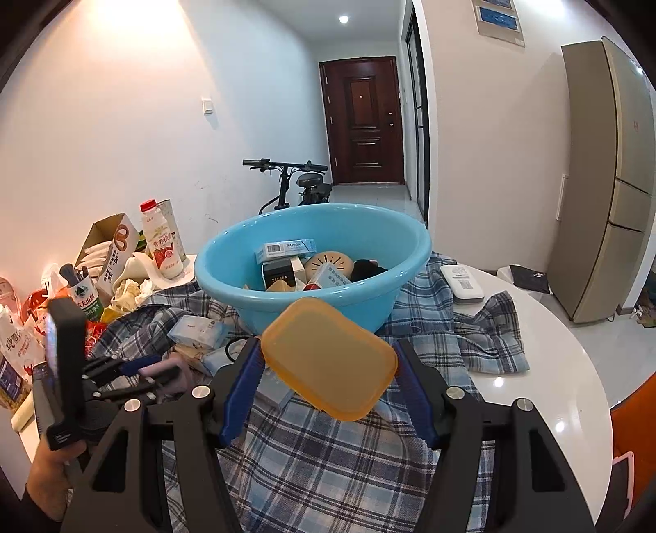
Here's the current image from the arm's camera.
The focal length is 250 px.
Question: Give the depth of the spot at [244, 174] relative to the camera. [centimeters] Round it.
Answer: ~157 cm.

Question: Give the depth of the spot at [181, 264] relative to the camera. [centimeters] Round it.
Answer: ~54 cm.

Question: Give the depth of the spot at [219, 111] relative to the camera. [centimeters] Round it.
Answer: ~119 cm.

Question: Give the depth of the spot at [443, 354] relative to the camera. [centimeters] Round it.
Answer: ~26 cm.

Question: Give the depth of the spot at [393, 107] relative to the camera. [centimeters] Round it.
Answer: ~310 cm.

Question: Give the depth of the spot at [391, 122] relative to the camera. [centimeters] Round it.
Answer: ~324 cm.

